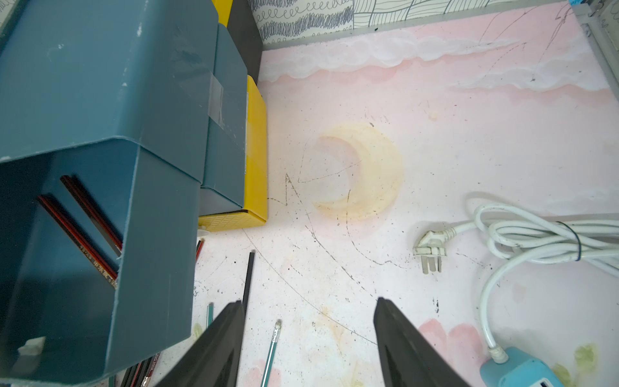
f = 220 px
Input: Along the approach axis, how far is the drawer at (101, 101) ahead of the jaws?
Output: 0.082 m
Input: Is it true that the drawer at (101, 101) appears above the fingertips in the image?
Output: yes
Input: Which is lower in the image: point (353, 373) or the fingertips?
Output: point (353, 373)
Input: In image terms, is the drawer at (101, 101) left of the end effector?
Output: yes
